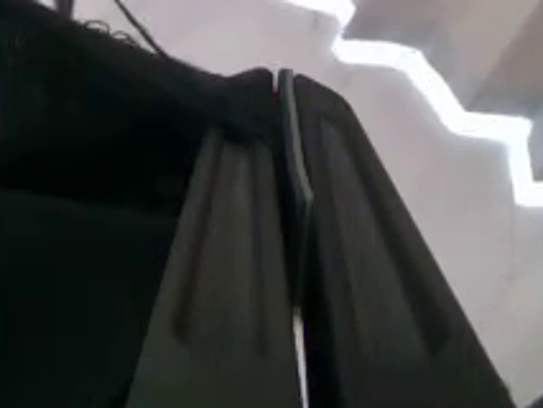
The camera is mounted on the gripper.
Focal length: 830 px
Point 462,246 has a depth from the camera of 4.4 ft.
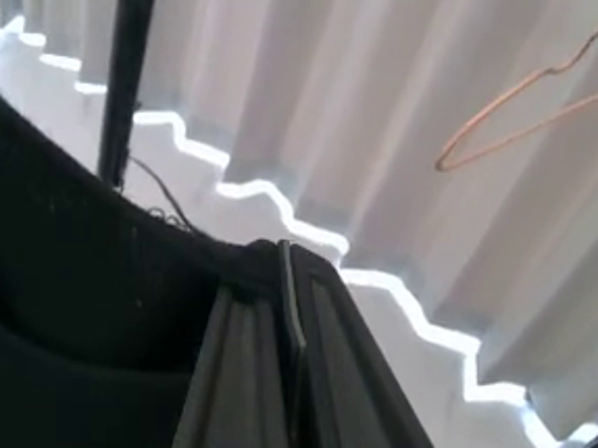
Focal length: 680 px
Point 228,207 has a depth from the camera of 5.4 ft.
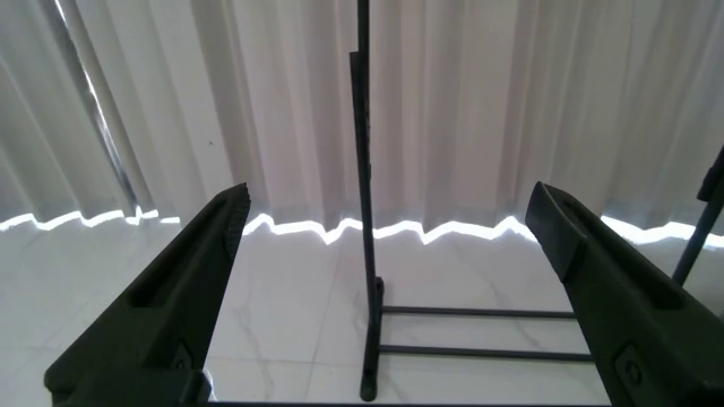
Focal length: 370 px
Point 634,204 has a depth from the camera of 4.6 ft.
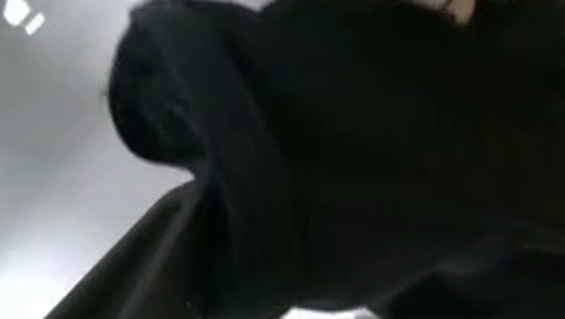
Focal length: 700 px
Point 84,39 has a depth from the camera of 1.9 ft.
